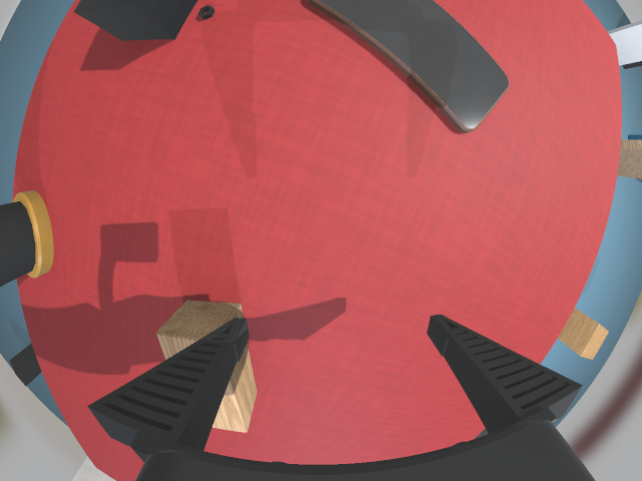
The gap between the jaw tips and the nut is about two hundred seventeen millimetres.
Measured at the fingertips, my distance to the point at <545, 277> is two hundred one millimetres.
Aiming the tool tip at the block at <195, 328> without moving forward requires eighty millimetres to the left and thirteen millimetres down.
To reach the phone, the hand has to go right.
The separation between the fingertips and the point at <256, 216> measures eighty-one millimetres.
In the eye-in-hand camera, the up/down gap between the gripper's aim and the phone is one hundred forty-nine millimetres up.
Pointing the fingers straight at the point at <80, 321> calls for a shift of two hundred fifty-four millimetres to the left and fifty-four millimetres down.
